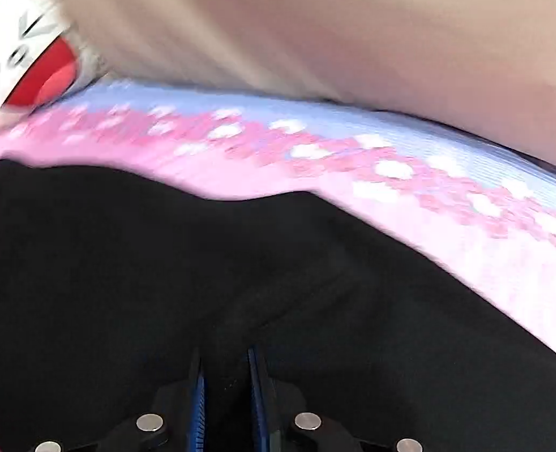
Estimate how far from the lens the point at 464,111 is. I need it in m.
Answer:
0.337 meters
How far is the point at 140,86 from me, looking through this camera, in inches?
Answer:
21.8 inches
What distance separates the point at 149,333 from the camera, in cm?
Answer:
13.8 centimeters
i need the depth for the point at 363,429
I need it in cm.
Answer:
11.1 centimeters
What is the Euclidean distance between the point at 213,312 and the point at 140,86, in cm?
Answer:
55.6 centimeters
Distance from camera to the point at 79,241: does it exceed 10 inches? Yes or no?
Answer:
no
